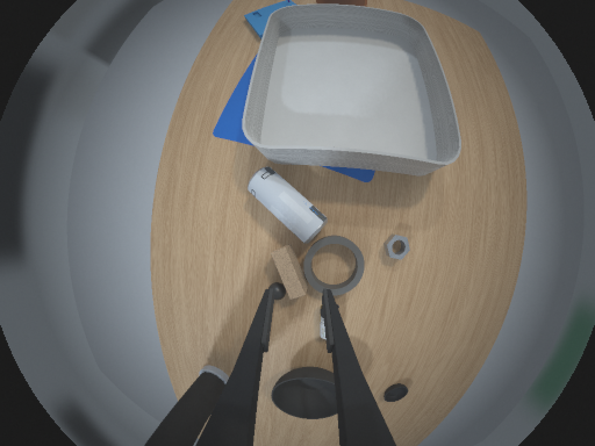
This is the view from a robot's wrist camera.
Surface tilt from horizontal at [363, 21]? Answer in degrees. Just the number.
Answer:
90
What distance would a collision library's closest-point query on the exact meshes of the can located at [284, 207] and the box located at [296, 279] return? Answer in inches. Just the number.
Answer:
0.8
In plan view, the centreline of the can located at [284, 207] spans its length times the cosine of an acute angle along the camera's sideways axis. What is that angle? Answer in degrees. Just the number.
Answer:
42
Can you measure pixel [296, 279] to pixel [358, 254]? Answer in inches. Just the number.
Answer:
4.1
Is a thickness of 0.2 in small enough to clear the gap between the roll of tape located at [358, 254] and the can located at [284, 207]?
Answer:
Yes.
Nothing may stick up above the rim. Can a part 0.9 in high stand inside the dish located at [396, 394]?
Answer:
No.
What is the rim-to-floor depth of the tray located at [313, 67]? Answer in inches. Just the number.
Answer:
3.1
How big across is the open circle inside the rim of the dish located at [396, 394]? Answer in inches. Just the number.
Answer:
2.2
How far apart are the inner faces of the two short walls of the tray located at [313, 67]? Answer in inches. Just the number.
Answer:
15.2
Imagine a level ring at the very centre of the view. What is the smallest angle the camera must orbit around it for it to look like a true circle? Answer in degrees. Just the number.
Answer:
8
